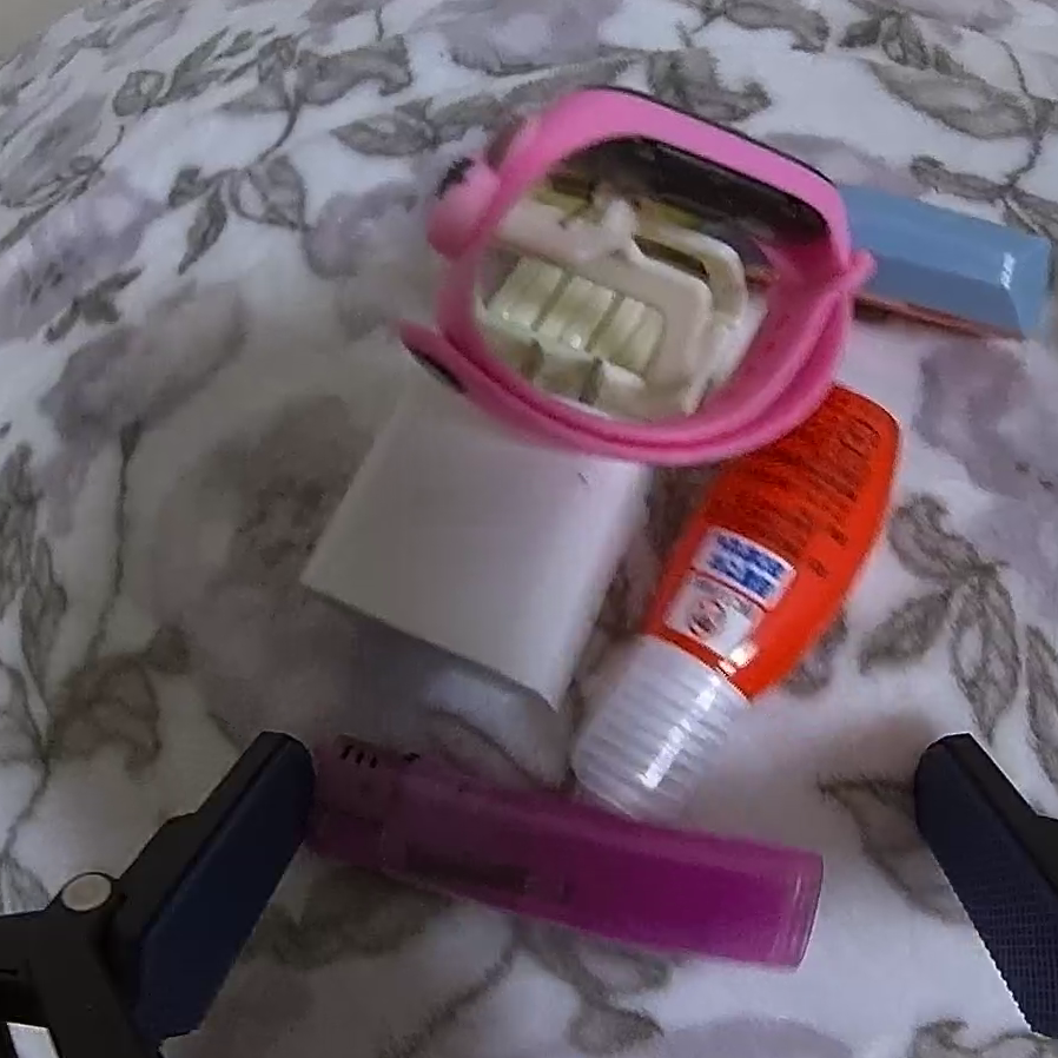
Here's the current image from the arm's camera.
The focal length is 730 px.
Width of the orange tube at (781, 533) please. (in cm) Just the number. 2.5
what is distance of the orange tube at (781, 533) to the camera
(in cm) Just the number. 10.5
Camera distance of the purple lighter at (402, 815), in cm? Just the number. 10.3
